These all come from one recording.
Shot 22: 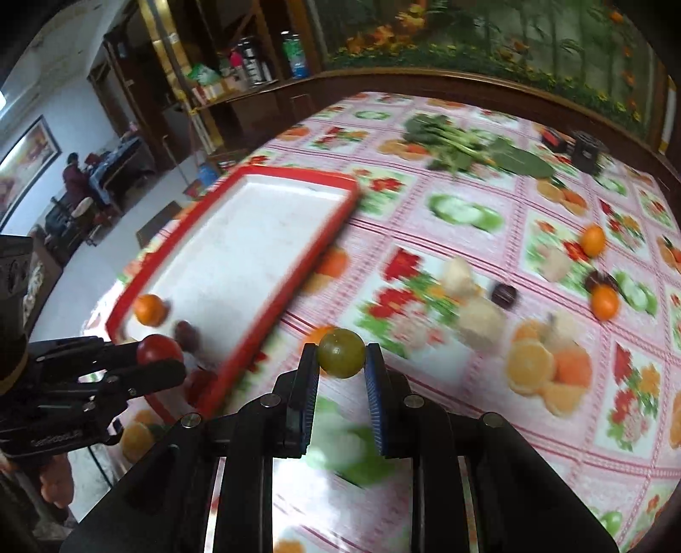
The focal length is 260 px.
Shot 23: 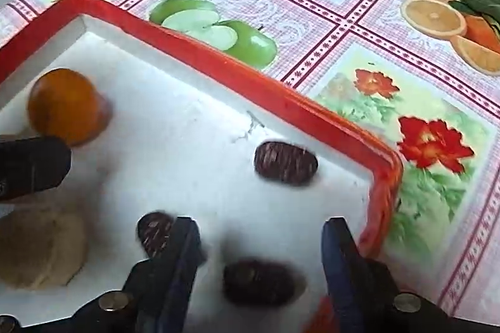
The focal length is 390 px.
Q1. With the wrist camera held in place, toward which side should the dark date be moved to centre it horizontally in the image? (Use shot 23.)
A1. right

